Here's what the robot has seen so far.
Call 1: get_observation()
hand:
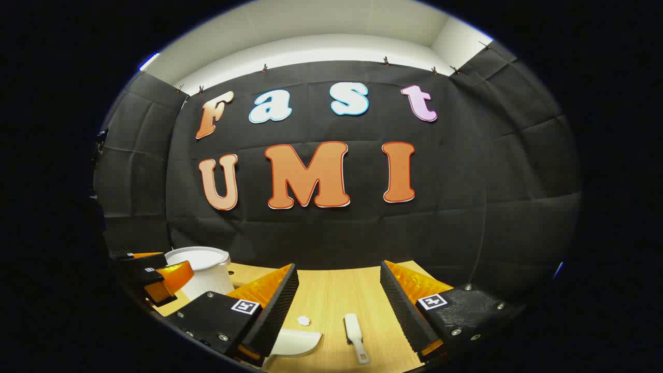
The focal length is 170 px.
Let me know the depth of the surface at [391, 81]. 27 inches from the camera.
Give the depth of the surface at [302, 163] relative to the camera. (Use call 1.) Somewhere near 24 inches.
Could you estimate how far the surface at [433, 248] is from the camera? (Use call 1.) Looks like 27 inches.
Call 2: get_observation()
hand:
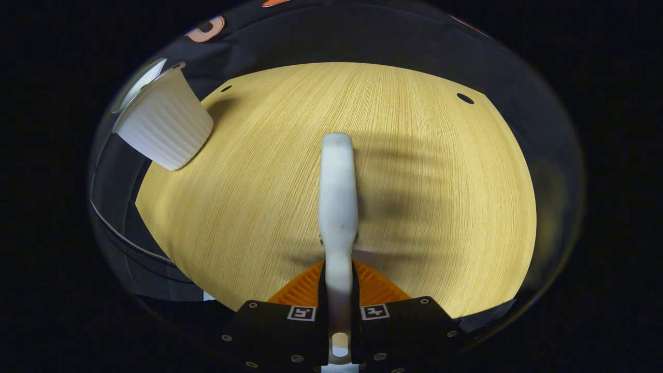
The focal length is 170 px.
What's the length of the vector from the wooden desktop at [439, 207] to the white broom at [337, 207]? approx 5 inches
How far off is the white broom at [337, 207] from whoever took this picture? The depth is 5 inches.
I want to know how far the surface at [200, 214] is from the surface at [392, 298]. My estimate is 11 inches.
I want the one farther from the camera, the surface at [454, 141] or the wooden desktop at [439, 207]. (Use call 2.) the surface at [454, 141]
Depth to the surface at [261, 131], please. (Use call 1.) It's about 24 inches away.
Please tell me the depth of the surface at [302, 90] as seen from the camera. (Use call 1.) Somewhere near 25 inches.
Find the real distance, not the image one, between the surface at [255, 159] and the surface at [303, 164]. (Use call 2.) Approximately 3 inches.
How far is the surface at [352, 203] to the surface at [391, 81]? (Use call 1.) I get 31 inches.
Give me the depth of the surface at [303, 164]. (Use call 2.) 8 inches or so.
